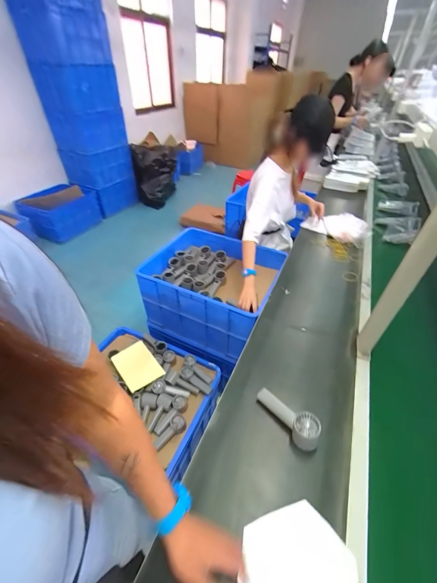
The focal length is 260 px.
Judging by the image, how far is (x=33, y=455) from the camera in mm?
154

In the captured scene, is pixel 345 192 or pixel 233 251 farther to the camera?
pixel 345 192

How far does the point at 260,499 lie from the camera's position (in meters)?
0.49

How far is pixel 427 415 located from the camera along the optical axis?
0.72 meters

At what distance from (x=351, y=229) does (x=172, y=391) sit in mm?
1194

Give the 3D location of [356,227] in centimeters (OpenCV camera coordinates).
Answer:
(72.0, -33.4, 133.6)

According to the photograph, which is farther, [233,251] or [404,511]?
[233,251]

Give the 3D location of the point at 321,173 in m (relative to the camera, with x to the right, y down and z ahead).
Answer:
(0.977, -1.111, 2.412)

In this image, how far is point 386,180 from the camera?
2047 millimetres

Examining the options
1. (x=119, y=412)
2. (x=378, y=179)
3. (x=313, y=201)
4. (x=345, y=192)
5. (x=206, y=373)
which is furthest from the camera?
(x=378, y=179)

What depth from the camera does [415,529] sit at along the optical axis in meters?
0.59

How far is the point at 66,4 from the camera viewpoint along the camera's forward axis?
6.070 ft

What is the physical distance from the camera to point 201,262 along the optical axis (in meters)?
1.33

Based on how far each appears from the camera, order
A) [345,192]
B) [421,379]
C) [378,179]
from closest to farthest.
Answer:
[421,379] → [345,192] → [378,179]

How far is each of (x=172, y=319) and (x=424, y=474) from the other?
3.278 ft

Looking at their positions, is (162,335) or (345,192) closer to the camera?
(162,335)

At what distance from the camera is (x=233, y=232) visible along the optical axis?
5.401ft

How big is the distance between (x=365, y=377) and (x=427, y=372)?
27.2 centimetres

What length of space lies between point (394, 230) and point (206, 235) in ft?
3.15

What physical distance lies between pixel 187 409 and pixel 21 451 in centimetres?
96.7

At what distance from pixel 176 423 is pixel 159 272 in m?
0.69

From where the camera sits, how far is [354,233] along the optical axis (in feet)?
4.42

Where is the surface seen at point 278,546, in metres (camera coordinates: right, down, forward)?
(0.102, 0.434, 0.436)
